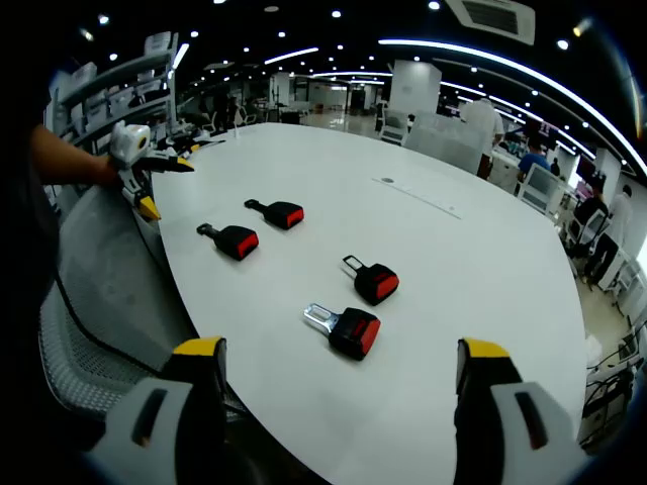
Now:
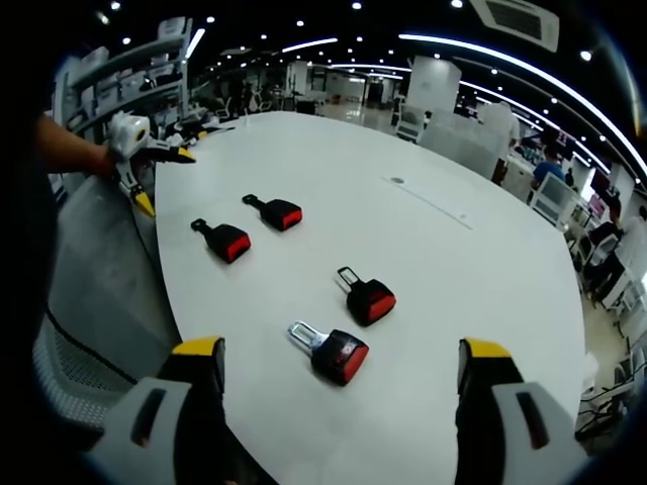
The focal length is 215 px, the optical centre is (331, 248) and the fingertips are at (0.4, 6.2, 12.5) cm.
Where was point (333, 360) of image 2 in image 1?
[350, 333]
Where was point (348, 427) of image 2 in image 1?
[368, 399]
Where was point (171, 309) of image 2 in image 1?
[184, 307]
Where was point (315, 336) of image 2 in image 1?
[330, 316]
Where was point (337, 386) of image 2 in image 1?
[354, 361]
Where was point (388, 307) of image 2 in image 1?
[393, 286]
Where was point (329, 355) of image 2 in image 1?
[345, 329]
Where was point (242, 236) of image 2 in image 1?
[250, 235]
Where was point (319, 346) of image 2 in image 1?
[335, 323]
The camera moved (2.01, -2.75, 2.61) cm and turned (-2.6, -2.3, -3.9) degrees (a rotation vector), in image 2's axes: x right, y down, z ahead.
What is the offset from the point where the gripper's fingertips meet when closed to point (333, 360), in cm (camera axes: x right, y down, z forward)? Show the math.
Match in image 1: (350, 333)
Lens distortion: too large to triangulate
Depth ≈ 19.0 cm
Right of the camera ≈ 0.3 cm
Down from the camera ≈ 11.0 cm
From the fingertips = (right, down, depth) − fingertips = (0.3, 11.0, 19.0) − (0.4, 6.2, 12.5) = (-0.1, 4.8, 6.5) cm
Is that point where the fingertips would close? no
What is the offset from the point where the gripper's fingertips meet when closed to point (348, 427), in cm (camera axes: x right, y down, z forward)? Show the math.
Match in image 1: (368, 399)
Lens distortion: too large to triangulate
Depth ≈ 15.7 cm
Right of the camera ≈ 1.7 cm
Down from the camera ≈ 17.9 cm
From the fingertips = (right, down, depth) − fingertips = (1.7, 17.9, 15.7) − (0.4, 6.2, 12.5) = (1.3, 11.7, 3.2) cm
Is that point where the fingertips would close? no
